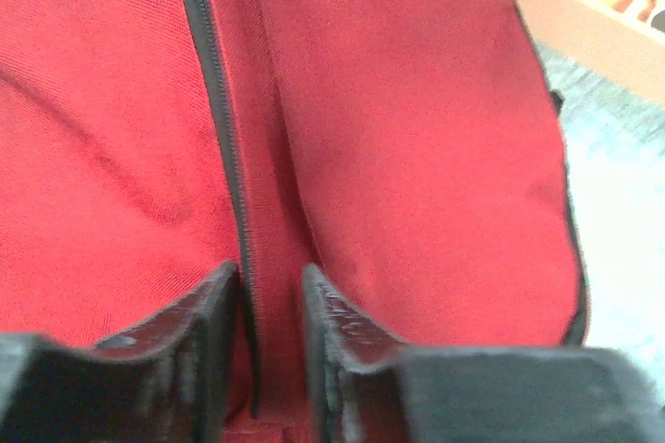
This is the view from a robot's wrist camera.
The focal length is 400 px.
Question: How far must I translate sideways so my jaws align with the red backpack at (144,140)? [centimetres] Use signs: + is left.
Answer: 6.0

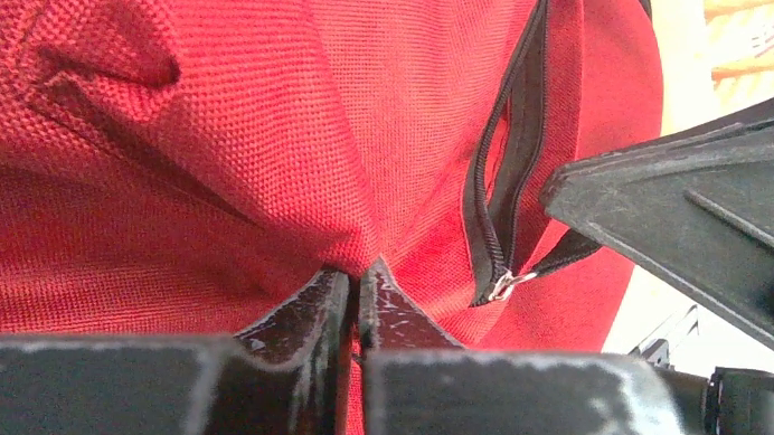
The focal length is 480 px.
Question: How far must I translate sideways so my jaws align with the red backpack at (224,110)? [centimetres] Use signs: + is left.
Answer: 2.5

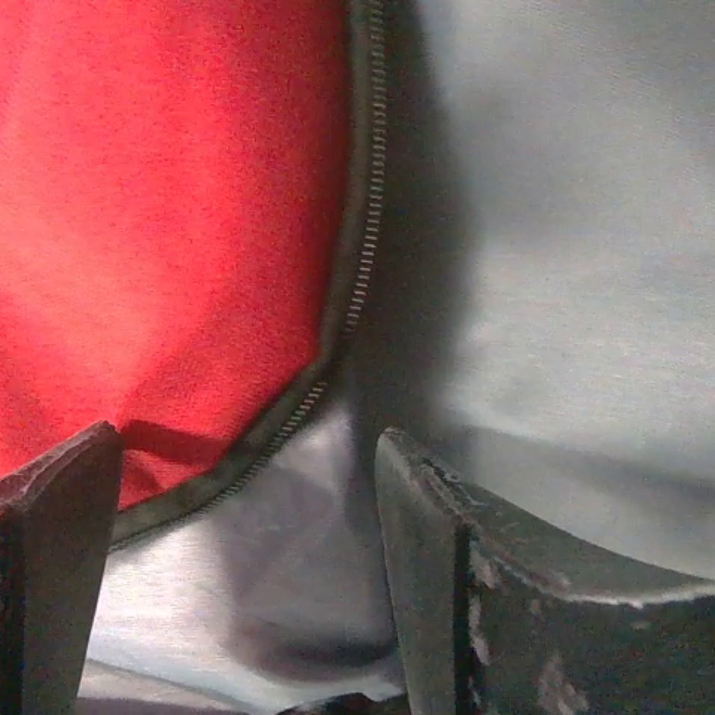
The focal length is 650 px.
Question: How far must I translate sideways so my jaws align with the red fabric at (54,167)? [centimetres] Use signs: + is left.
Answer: 3.6

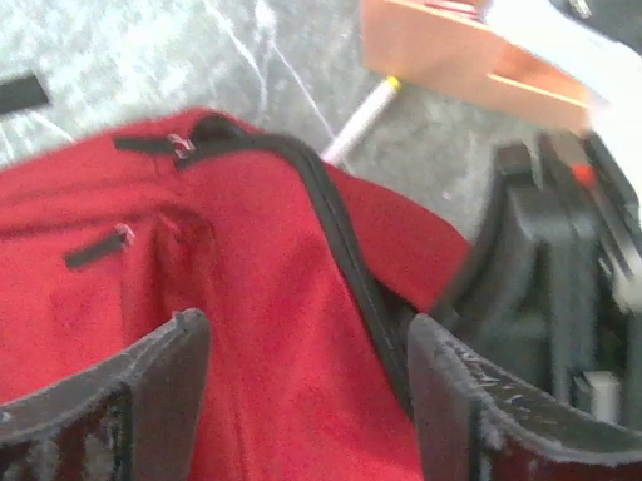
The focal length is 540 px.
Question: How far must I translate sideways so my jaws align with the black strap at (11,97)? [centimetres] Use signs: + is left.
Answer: 22.6

